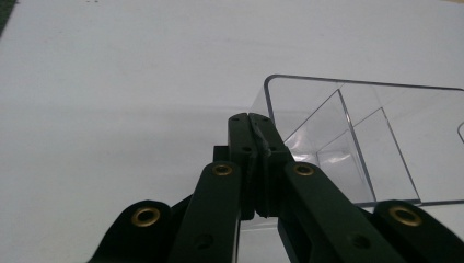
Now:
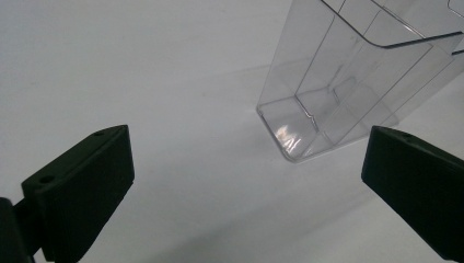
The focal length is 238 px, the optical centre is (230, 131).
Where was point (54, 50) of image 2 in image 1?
[173, 35]
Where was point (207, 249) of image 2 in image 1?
[256, 248]
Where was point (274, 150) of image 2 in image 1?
hidden
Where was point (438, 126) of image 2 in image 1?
out of view
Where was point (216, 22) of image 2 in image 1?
[312, 42]
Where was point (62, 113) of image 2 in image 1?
[172, 97]
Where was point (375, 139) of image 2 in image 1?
on the gripper
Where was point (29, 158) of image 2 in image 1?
[143, 129]
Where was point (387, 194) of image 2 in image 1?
on the gripper
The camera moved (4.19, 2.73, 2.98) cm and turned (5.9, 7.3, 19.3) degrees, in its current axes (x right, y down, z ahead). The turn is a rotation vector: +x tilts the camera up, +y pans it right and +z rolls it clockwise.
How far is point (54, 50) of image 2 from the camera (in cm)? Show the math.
Match in image 1: (173, 35)
Lens distortion: small
Corrected for the turn = (173, 35) rotated by (-5.9, -7.3, -19.3) degrees = (117, 88)
Disparity in x = 117 − 54 = 63 px
Pixels from centre = 117 − 230 = -113 px
Depth = (focal length × move right − pixels from centre × move ahead) ÷ disparity = (238 × 4.19 − (-113) × 2.98) ÷ 63 = (997.22 − (-336.74)) ÷ 63 = 1333.96 ÷ 63 = 21.2 cm
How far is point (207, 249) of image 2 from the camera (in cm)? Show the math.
Match in image 1: (256, 248)
Lens distortion: small
Corrected for the turn = (256, 248) rotated by (-5.9, -7.3, -19.3) degrees = (270, 266)
Disparity in x = 270 − 207 = 63 px
Pixels from centre = 270 − 230 = 40 px
Depth = (focal length × move right − pixels from centre × move ahead) ÷ disparity = (238 × 4.19 − 40 × 2.98) ÷ 63 = (997.22 − 119.2) ÷ 63 = 878.02 ÷ 63 = 13.9 cm
